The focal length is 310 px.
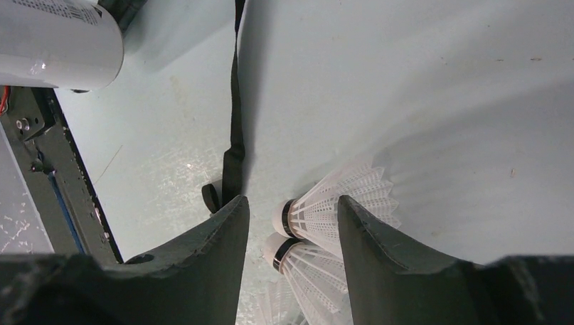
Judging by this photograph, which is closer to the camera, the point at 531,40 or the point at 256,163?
the point at 531,40

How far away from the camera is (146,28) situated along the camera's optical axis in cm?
24.9

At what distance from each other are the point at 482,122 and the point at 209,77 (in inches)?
7.19

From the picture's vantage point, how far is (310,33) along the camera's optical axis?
189 millimetres

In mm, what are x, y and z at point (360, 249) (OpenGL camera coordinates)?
(23, -27, -94)

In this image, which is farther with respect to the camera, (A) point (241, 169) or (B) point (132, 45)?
(B) point (132, 45)

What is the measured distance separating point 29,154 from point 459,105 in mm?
453

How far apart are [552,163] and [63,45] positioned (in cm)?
28.8

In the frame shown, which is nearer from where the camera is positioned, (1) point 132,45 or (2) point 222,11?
(2) point 222,11

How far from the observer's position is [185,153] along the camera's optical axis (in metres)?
0.261

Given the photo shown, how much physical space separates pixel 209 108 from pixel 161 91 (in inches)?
2.02

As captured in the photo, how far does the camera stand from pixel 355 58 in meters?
0.181

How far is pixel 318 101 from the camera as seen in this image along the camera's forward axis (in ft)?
0.648

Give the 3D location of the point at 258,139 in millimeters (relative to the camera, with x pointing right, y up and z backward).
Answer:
(-21, 17, -225)

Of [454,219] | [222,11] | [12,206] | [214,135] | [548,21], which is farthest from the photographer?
[12,206]

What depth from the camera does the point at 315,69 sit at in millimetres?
193

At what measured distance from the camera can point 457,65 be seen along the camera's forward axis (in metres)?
0.158

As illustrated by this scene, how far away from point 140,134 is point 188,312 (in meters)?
0.250

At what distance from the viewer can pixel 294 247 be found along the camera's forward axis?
20.2cm

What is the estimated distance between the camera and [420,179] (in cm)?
18.0

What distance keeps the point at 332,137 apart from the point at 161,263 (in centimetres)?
14.7

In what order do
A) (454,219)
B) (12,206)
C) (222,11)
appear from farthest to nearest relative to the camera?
(12,206) → (222,11) → (454,219)

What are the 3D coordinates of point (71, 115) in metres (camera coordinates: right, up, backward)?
(-0.226, 0.049, -0.323)
